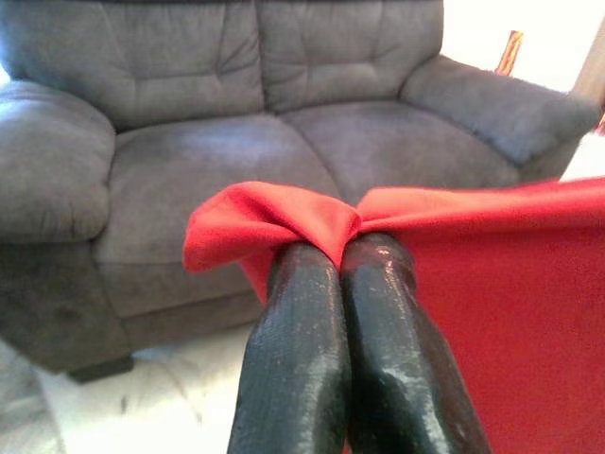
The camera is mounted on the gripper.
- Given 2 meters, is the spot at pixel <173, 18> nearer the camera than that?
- yes
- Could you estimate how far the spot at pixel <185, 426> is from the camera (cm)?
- 83.6 centimeters or so.
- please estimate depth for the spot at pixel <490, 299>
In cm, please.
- Looks like 10.7 centimeters.
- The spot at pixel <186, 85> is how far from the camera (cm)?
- Approximately 104.6 centimeters.
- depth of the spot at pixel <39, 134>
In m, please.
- 0.693 meters from the camera.
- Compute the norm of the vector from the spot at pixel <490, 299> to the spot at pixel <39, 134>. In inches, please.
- The distance is about 32.0 inches.
